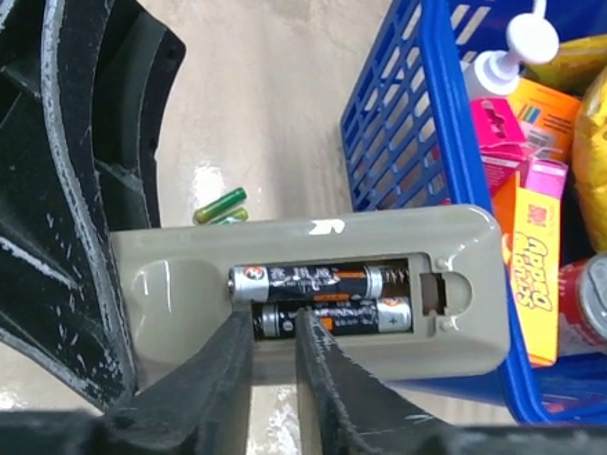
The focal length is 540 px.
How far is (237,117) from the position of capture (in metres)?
0.454

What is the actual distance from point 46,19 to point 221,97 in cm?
32.9

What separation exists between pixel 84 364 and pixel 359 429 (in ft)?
0.322

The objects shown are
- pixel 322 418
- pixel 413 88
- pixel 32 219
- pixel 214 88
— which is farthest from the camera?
pixel 214 88

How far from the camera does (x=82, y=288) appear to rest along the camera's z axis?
14.3 centimetres

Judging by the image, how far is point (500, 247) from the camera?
0.503 feet

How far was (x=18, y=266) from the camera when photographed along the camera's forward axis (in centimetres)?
14.5

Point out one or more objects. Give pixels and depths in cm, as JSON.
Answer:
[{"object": "blue basket", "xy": [403, 124], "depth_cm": 34.7}]

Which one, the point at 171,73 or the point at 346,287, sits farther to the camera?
the point at 171,73

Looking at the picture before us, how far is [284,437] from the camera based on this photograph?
0.384 m

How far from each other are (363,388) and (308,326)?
0.037 meters

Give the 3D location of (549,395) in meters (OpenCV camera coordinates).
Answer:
(0.128, 0.087, 0.283)

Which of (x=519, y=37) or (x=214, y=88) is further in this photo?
(x=214, y=88)

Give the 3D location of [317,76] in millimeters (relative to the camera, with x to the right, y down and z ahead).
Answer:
(12, -133, 490)

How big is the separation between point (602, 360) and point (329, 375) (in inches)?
15.89

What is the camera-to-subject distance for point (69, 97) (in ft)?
0.457

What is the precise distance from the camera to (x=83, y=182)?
0.143 m

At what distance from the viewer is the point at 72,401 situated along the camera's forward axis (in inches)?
13.83
